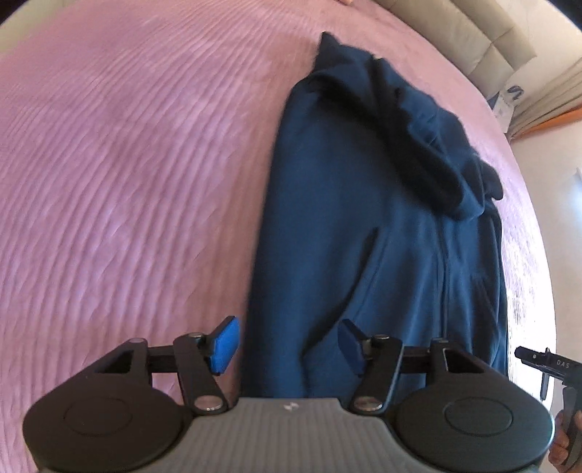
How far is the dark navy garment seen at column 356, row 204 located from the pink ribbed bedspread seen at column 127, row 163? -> Around 236 millimetres.
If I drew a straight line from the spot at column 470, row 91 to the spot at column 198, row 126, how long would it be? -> I'd say 1547 millimetres.
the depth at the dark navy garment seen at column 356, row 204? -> The dark navy garment seen at column 356, row 204 sits about 288 millimetres away.
